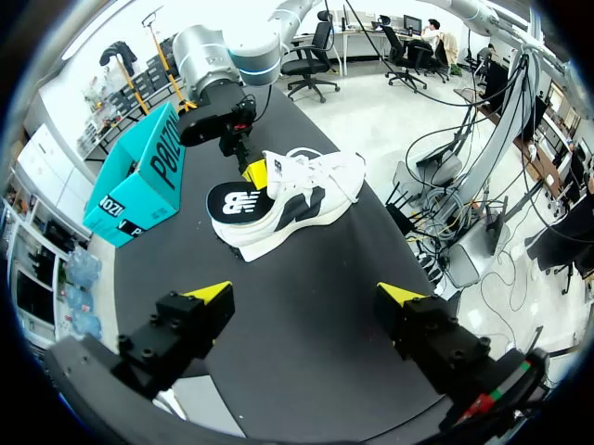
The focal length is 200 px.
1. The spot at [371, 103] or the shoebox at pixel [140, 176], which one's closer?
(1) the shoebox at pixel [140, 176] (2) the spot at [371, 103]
(1)
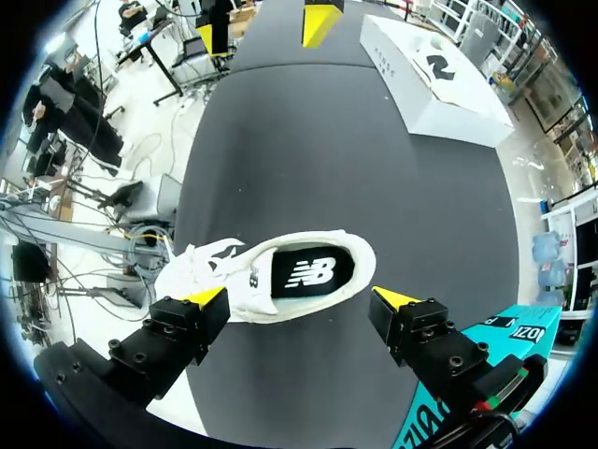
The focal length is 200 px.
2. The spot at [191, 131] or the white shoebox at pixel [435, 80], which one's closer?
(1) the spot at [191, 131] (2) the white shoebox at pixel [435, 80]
(2)
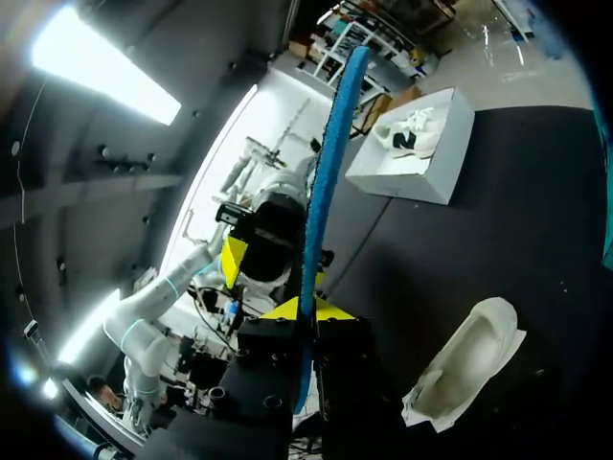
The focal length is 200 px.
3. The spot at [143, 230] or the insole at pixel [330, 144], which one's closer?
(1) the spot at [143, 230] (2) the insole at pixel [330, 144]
(2)
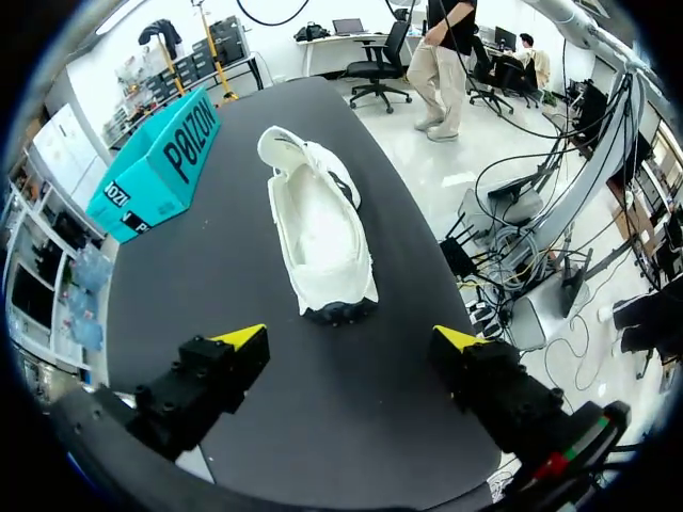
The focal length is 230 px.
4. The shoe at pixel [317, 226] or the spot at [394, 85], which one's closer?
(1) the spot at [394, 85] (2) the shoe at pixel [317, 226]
(2)
